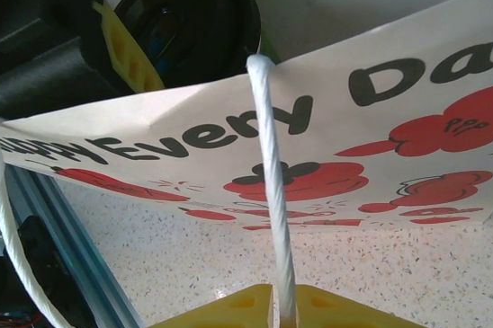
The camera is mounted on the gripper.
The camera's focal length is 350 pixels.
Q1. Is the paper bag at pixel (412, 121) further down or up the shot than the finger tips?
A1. up

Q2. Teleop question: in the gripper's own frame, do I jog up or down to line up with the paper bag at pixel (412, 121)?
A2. up

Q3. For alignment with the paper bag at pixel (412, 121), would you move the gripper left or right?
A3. right

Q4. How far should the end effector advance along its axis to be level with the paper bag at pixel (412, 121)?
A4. 24 mm

